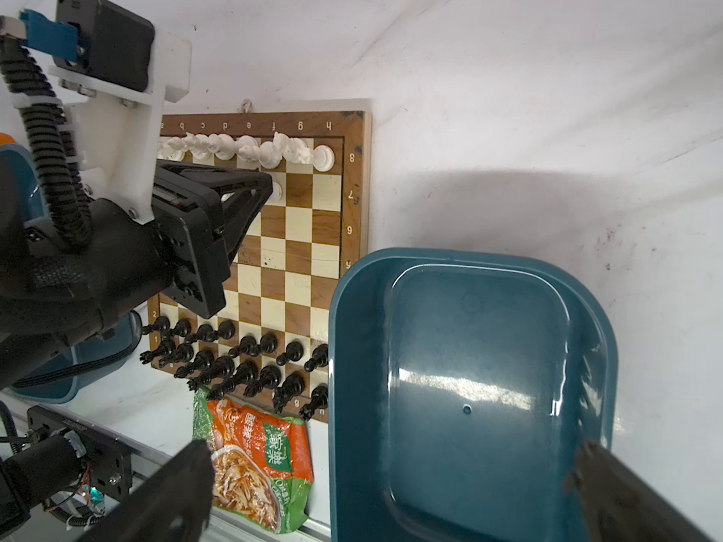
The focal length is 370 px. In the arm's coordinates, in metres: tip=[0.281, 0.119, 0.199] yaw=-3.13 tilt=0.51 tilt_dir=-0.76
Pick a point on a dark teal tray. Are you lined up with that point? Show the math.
Dark teal tray: at (476, 352)
Where the gripper would land: (484, 295)
Gap right in the image ≈ -0.004 m
Gap up in the image ≈ -0.041 m
Image right, in the arm's axes = (cos(yaw), sin(yaw)) = (cos(-3.13), sin(-3.13)) = (-1.000, -0.012)
Image up, in the arm's axes = (-sin(yaw), cos(yaw)) = (0.012, -1.000)
Move = gap right × image right + gap up × image up = -0.004 × (-1.000, -0.012) + (-0.041) × (0.012, -1.000) = (0.004, 0.041) m
New position = tip + move = (0.281, 0.119) + (0.004, 0.041) = (0.285, 0.160) m
Distance to move = √(0.004² + 0.041²) = 0.041 m
Lined up (within 0.02 m)? 0.041 ≥ 0.02, so no
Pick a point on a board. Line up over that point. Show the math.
Board: at (306, 236)
Where the gripper would land: (484, 295)
Gap right in the image ≈ -0.141 m
Gap up in the image ≈ 0.036 m
Image right, in the arm's axes = (cos(yaw), sin(yaw)) = (cos(-3.13), sin(-3.13)) = (-1.000, -0.012)
Image up, in the arm's axes = (-sin(yaw), cos(yaw)) = (0.012, -1.000)
Move = gap right × image right + gap up × image up = -0.141 × (-1.000, -0.012) + 0.036 × (0.012, -1.000) = (0.141, -0.034) m
New position = tip + move = (0.281, 0.119) + (0.141, -0.034) = (0.422, 0.085) m
Distance to move = √(0.141² + (-0.034)²) = 0.145 m
Lined up before moving (within 0.02 m)? 0.145 ≥ 0.02, so no
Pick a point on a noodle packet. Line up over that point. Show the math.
Noodle packet: at (258, 443)
Where the gripper would land: (484, 295)
Gap right in the image ≈ -0.202 m
Gap up in the image ≈ -0.149 m
Image right, in the arm's axes = (cos(yaw), sin(yaw)) = (cos(-3.13), sin(-3.13)) = (-1.000, -0.012)
Image up, in the arm's axes = (-sin(yaw), cos(yaw)) = (0.012, -1.000)
Move = gap right × image right + gap up × image up = -0.202 × (-1.000, -0.012) + (-0.149) × (0.012, -1.000) = (0.200, 0.151) m
New position = tip + move = (0.281, 0.119) + (0.200, 0.151) = (0.481, 0.270) m
Distance to move = √(0.200² + 0.151²) = 0.251 m
Lined up before moving (within 0.02 m)? 0.251 ≥ 0.02, so no
